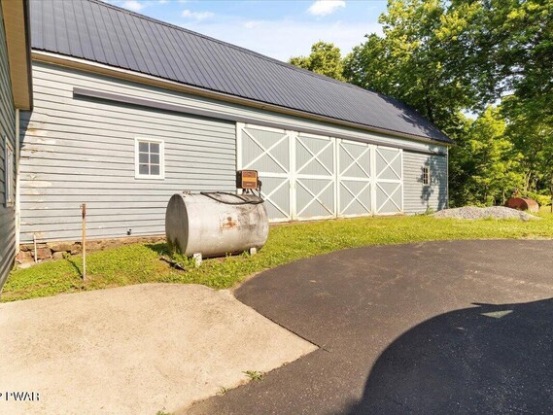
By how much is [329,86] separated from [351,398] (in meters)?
15.9

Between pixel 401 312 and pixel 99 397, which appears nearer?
pixel 99 397

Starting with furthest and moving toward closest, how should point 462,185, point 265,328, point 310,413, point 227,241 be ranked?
point 462,185 → point 227,241 → point 265,328 → point 310,413

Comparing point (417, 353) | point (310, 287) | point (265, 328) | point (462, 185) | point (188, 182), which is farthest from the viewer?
point (462, 185)

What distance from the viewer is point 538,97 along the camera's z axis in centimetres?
1682

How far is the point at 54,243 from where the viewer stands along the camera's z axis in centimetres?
709

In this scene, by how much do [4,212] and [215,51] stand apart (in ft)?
30.9

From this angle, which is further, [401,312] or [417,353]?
[401,312]

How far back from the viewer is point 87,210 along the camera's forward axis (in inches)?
296

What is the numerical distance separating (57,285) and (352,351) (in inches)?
182

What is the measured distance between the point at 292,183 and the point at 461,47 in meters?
16.0

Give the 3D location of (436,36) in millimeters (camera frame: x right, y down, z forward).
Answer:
(9957, -10626, 19323)

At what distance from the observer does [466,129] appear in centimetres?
2172

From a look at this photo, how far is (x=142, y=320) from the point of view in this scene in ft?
12.5

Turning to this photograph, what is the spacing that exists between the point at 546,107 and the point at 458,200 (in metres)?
7.63

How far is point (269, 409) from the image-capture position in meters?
2.32

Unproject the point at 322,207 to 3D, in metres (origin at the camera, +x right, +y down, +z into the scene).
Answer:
(1.85, -0.01, 12.63)

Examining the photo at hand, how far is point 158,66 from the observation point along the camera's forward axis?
880 centimetres

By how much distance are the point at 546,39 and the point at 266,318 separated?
21058 mm

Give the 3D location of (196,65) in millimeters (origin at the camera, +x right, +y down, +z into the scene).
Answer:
(-2576, -4593, 10104)

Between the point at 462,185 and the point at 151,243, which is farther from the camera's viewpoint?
the point at 462,185

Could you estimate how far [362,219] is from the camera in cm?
1352

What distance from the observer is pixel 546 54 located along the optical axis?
16.6 m
